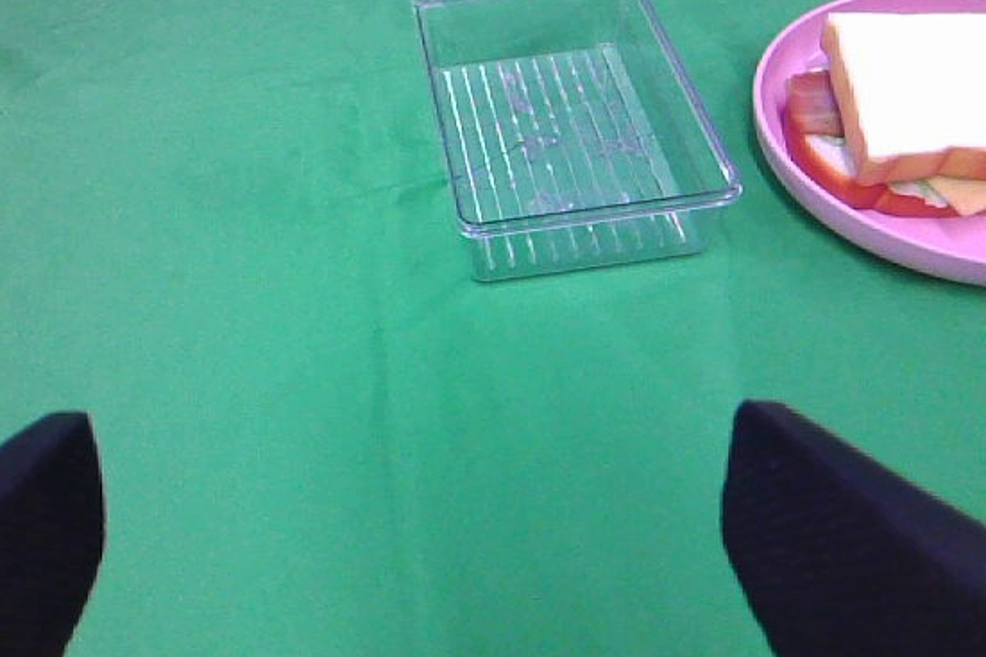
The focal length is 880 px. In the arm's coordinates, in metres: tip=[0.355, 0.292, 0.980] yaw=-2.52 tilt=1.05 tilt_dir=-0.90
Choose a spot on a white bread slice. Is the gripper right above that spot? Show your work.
White bread slice: pixel (908, 70)
Where the gripper would land: below the image
Error right in the image: about 0.241 m
Error up in the image: about 0.299 m
Image right, in the arm's axes = (cos(yaw), sin(yaw)) = (cos(-2.52), sin(-2.52)) = (-0.813, -0.582)
Image up, in the arm's axes = (-sin(yaw), cos(yaw)) = (0.582, -0.813)
Move = error right * image right + error up * image up = 0.241 * (-0.813, -0.582) + 0.299 * (0.582, -0.813) = (-0.022, -0.383) m
Goal = tip + move = (0.355, 0.292) + (-0.022, -0.383) = (0.333, -0.091) m
Distance to move = sqrt((-0.022)^2 + (-0.383)^2) = 0.384 m
Lined up (within 0.02 m)? 0.384 >= 0.02, so no
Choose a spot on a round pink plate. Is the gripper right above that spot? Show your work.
Round pink plate: pixel (940, 247)
Where the gripper would land: below the image
Error right in the image: about 0.230 m
Error up in the image: about 0.201 m
Image right, in the arm's axes = (cos(yaw), sin(yaw)) = (cos(-2.52), sin(-2.52)) = (-0.813, -0.582)
Image up, in the arm's axes = (-sin(yaw), cos(yaw)) = (0.582, -0.813)
Move = error right * image right + error up * image up = 0.230 * (-0.813, -0.582) + 0.201 * (0.582, -0.813) = (-0.070, -0.297) m
Goal = tip + move = (0.355, 0.292) + (-0.070, -0.297) = (0.285, -0.005) m
Distance to move = sqrt((-0.070)^2 + (-0.297)^2) = 0.305 m
Lined up (within 0.02 m)? 0.305 >= 0.02, so no
